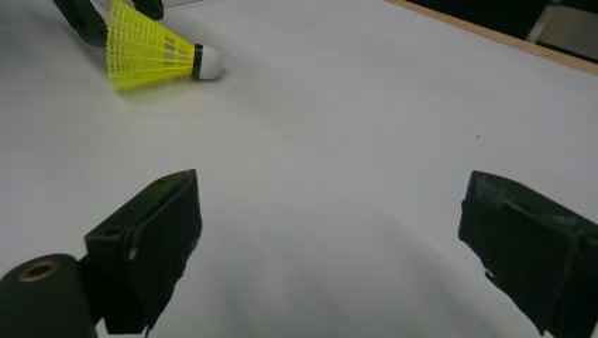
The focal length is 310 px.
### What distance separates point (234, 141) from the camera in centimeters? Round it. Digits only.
21

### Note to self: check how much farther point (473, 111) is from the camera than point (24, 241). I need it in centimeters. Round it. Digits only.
10

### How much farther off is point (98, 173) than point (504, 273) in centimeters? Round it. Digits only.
10

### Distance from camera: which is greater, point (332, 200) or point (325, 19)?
point (325, 19)

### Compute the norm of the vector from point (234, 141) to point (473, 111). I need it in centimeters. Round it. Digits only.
19

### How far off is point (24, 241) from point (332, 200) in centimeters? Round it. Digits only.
16

